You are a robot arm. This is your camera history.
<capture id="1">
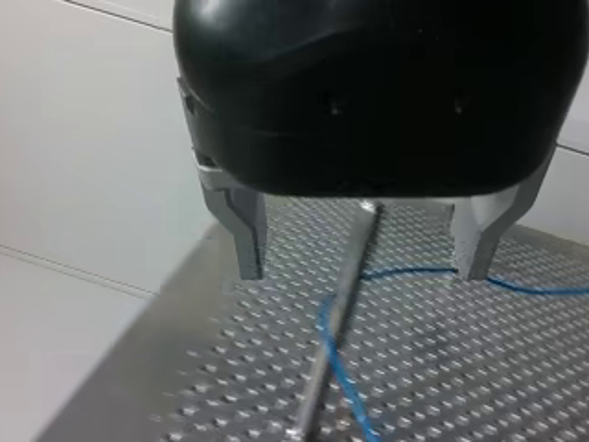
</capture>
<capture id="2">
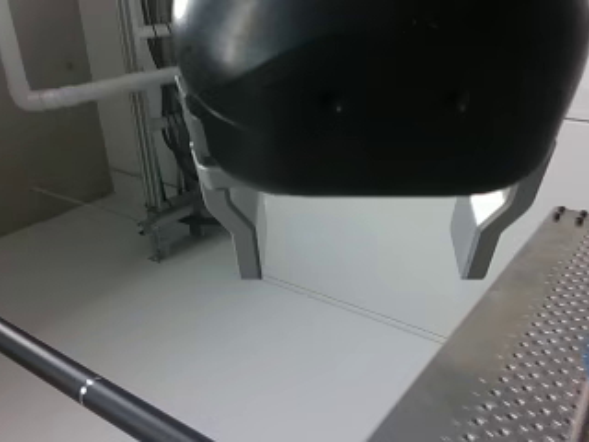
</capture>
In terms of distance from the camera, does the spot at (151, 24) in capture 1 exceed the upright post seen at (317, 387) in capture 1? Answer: yes
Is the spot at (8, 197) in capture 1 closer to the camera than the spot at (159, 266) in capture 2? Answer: yes
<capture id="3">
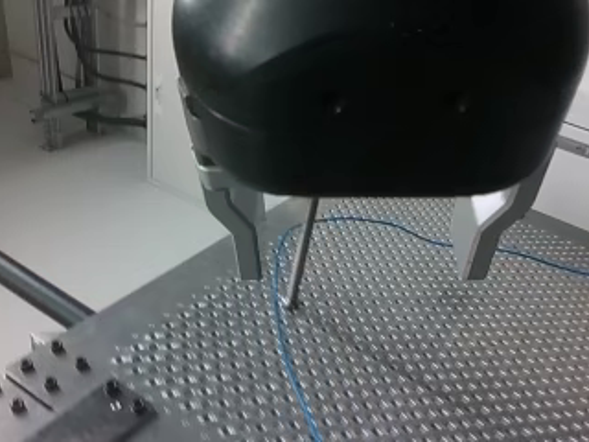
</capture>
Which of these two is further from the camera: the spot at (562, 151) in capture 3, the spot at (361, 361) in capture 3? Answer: spot at (562, 151) in capture 3
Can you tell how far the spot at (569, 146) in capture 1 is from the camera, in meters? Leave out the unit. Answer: 1.12
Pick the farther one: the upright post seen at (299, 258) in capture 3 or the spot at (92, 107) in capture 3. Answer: spot at (92, 107) in capture 3
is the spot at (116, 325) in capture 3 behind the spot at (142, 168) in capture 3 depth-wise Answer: no
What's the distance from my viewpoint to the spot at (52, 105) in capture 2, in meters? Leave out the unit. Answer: 1.64
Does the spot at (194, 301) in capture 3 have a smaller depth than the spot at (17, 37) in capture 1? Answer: yes
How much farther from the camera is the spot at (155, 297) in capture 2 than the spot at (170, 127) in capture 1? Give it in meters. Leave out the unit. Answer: 0.61
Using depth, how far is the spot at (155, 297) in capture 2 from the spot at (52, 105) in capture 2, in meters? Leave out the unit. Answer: 0.67
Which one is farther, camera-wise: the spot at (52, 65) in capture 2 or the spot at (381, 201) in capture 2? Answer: spot at (52, 65) in capture 2
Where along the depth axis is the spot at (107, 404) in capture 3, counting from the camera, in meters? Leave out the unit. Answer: 0.46
